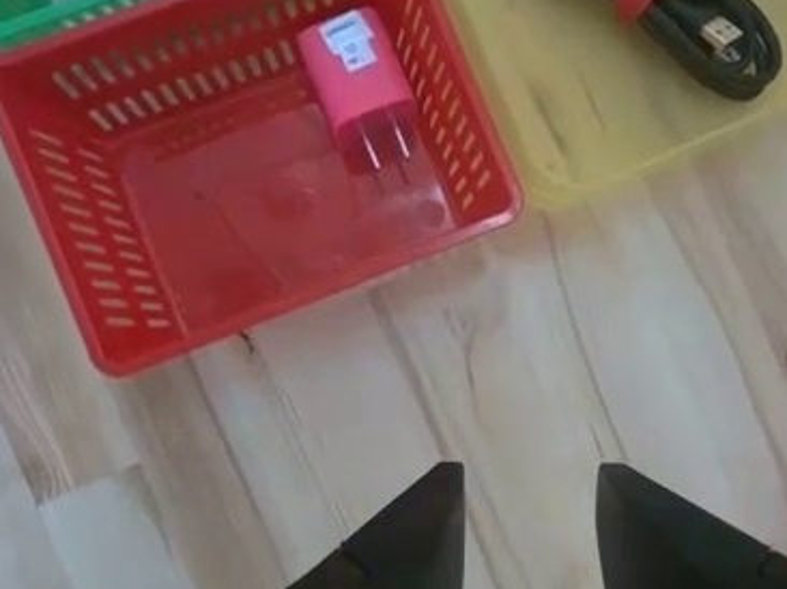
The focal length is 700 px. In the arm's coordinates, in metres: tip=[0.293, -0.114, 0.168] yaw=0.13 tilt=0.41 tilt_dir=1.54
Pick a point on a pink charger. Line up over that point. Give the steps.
Pink charger: pixel (351, 82)
Where the gripper would land: (464, 432)
Offset right in the image ≈ -0.046 m
Offset up in the image ≈ 0.136 m
Image right, in the arm's axes = (cos(yaw), sin(yaw)) = (cos(0.13), sin(0.13)) = (0.992, 0.130)
Image up, in the arm's axes = (-sin(yaw), cos(yaw)) = (-0.130, 0.992)
Move = offset right × image right + offset up × image up = -0.046 × (0.992, 0.130) + 0.136 × (-0.130, 0.992) = (-0.063, 0.129) m
Goal = tip + move = (0.293, -0.114) + (-0.063, 0.129) = (0.230, 0.015) m
Length of the move = √((-0.063)² + 0.129²) = 0.144 m
Lined up to begin with (within 0.02 m)? 0.144 ≥ 0.02, so no
